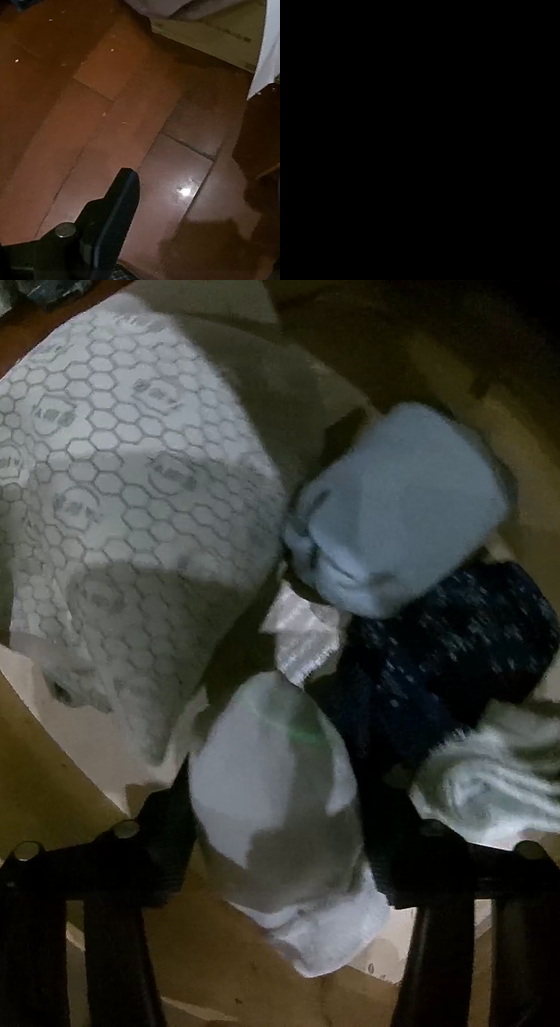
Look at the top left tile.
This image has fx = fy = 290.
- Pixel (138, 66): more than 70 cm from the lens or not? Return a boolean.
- false
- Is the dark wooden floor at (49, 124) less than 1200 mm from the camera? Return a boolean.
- true
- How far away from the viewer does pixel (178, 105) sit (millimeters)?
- about 546 mm
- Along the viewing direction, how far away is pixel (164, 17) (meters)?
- about 0.459 m
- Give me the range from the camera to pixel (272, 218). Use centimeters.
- about 47.0 cm
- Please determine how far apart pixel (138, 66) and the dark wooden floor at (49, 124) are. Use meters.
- about 0.224 m
